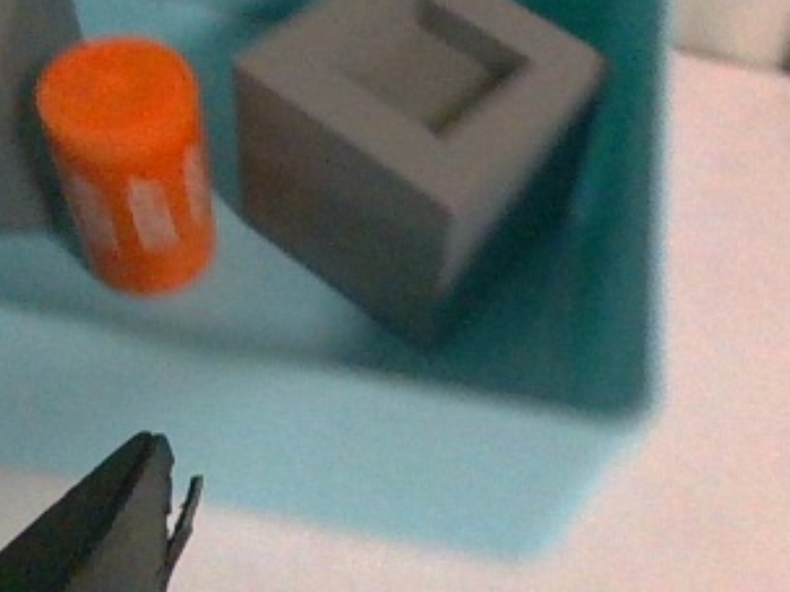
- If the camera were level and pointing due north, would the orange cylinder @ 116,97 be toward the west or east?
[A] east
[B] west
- B
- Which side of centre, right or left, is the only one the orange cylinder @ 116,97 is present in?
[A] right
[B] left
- B
